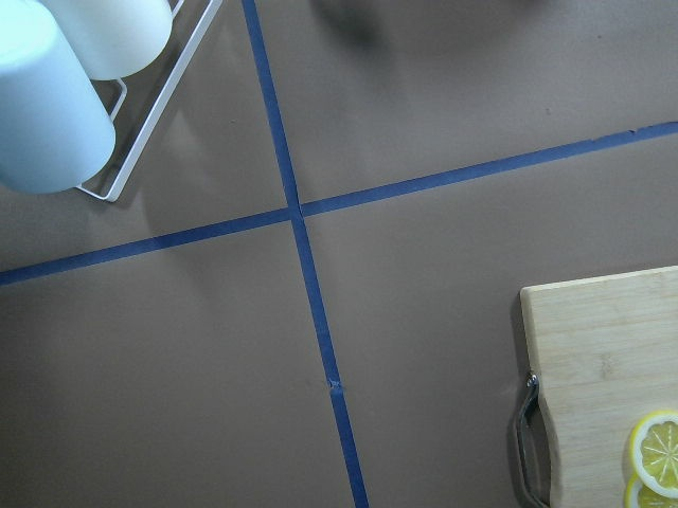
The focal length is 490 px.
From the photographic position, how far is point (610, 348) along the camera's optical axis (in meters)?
0.352

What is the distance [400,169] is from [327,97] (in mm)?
78

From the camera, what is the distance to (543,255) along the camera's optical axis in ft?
1.214

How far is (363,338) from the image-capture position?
1.203 feet

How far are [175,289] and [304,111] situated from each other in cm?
16.5

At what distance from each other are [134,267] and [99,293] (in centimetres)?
3.2

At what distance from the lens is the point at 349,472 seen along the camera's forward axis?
1.191 feet

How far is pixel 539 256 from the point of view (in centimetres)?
37.0

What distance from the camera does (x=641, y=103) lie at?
37.6cm

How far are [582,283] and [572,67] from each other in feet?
0.543

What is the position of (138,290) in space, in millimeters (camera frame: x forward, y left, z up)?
(367, 150, -25)

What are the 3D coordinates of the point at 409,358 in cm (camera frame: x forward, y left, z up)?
(36.6, -5.2, -7.5)

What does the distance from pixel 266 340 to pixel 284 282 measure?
0.045m

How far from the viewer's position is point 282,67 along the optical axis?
1.227 feet

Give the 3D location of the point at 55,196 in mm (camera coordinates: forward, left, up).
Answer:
(368, 213, 45)

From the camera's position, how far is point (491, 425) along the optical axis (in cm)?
36.5

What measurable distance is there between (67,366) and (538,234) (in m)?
0.365

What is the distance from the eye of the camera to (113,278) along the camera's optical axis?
367 millimetres
